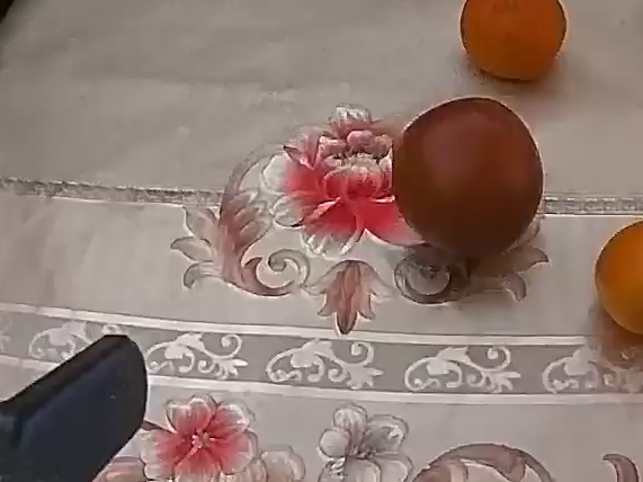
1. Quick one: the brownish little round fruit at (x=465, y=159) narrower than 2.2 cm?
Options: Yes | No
No
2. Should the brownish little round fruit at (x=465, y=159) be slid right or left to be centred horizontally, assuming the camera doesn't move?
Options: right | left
left
